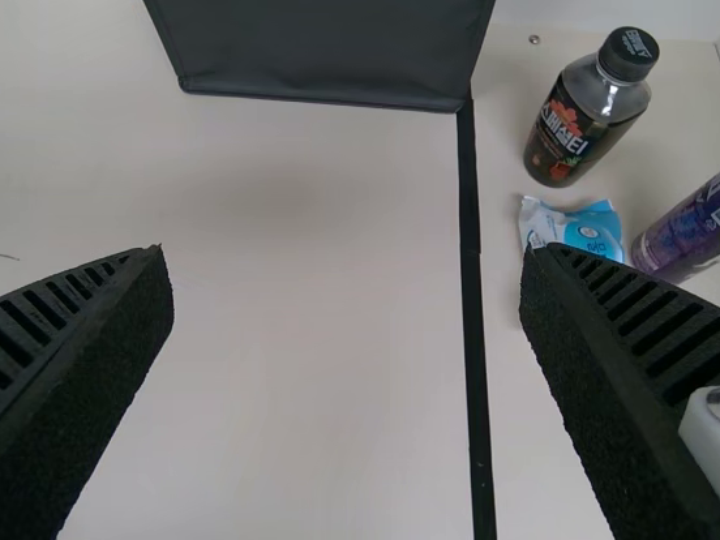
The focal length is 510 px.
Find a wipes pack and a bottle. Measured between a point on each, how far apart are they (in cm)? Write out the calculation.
Wipes pack: at (571, 228), depth ≈ 43.0 cm
Bottle: at (587, 110), depth ≈ 40.9 cm
Difference in the image plane ≈ 9.5 cm
Depth difference = 43.0 - 40.9 = 2.1 cm
Total distance = √(difference in the image plane² + depth difference²) = √(9.5² + 2.1²) = 9.7 cm
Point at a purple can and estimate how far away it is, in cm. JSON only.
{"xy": [719, 215], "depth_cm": 37.6}
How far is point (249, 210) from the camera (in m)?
0.477
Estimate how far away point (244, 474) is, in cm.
38.5
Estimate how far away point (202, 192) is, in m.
0.482
